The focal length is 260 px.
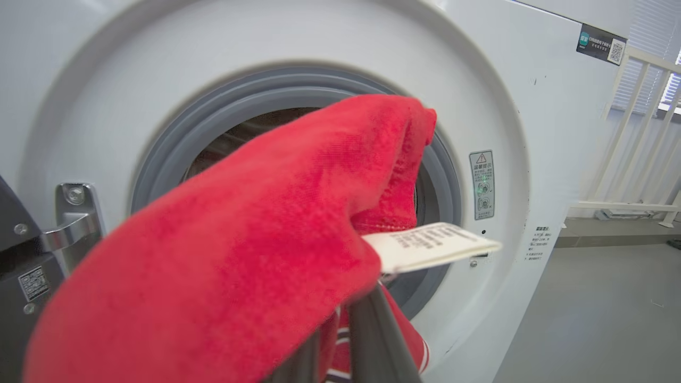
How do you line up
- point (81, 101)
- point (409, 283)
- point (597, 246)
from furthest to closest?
point (597, 246), point (409, 283), point (81, 101)

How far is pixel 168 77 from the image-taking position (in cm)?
17.7

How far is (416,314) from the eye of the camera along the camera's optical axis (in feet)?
1.02

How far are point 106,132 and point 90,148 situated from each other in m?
0.02

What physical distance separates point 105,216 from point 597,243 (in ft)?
5.89

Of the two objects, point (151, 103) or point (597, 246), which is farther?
point (597, 246)

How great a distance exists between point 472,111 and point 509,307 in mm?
249

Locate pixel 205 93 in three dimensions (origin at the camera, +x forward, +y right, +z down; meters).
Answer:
(0.185, -0.095, -0.065)

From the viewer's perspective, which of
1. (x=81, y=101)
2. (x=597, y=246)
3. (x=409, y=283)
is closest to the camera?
(x=81, y=101)

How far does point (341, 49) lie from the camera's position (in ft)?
0.64

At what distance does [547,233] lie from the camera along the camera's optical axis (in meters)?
0.28

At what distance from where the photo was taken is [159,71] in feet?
0.57

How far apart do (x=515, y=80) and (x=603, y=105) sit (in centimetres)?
11.1

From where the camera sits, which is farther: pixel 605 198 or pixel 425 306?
pixel 605 198

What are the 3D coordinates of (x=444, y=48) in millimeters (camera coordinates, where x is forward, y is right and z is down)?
(206, 84, -109)

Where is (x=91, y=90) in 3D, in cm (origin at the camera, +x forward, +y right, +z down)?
(16.9, -16.6, -6.3)

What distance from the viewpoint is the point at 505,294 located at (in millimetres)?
304

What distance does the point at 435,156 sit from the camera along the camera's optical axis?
23.9 cm

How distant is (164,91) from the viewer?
0.18 meters

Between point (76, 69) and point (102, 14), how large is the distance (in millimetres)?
41

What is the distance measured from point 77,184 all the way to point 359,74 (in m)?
0.22

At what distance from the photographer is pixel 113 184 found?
19.0 centimetres
